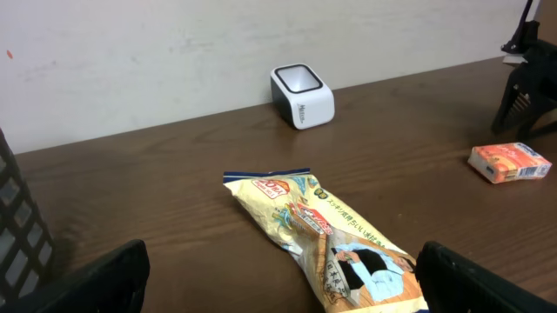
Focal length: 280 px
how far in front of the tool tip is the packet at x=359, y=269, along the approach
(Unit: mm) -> 76 mm
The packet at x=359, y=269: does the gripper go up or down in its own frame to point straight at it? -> down
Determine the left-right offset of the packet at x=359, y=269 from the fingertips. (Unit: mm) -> 57 mm right
